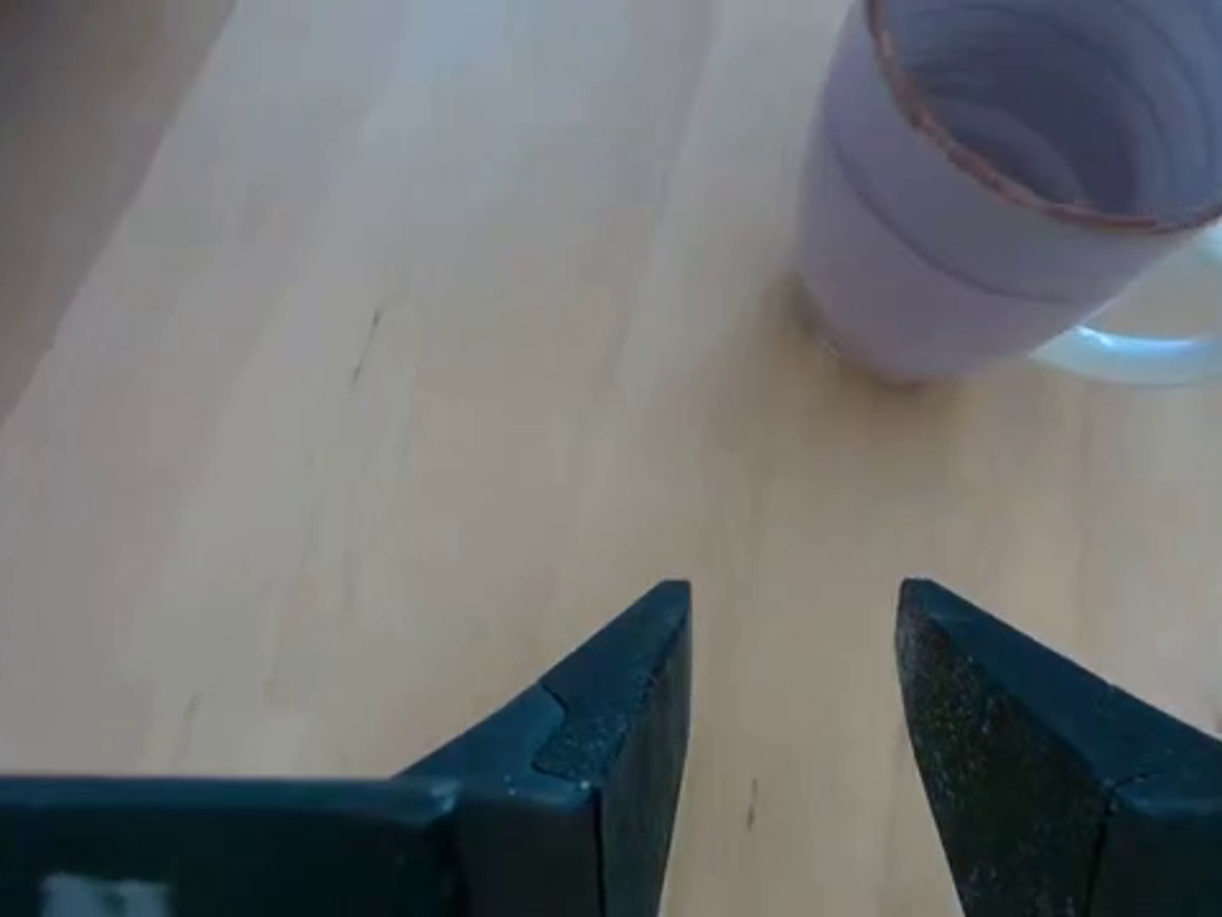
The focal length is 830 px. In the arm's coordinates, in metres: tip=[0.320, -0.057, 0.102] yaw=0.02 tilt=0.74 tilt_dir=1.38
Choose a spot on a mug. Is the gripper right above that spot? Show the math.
Mug: pixel (1050, 136)
Spot straight below the gripper: (680, 695)
Error right in the image ≈ 0.084 m
Error up in the image ≈ 0.131 m
Image right, in the arm's axes = (cos(yaw), sin(yaw)) = (cos(0.02), sin(0.02)) = (1.000, 0.020)
Image up, in the arm's axes = (-sin(yaw), cos(yaw)) = (-0.020, 1.000)
Move = error right · image right + error up · image up = 0.084 · (1.000, 0.020) + 0.131 · (-0.020, 1.000) = (0.081, 0.133) m
New position = tip + move = (0.320, -0.057) + (0.081, 0.133) = (0.401, 0.076) m
Length of the move = √(0.081² + 0.133²) = 0.156 m
Lined up (within 0.02 m)? 0.156 ≥ 0.02, so no
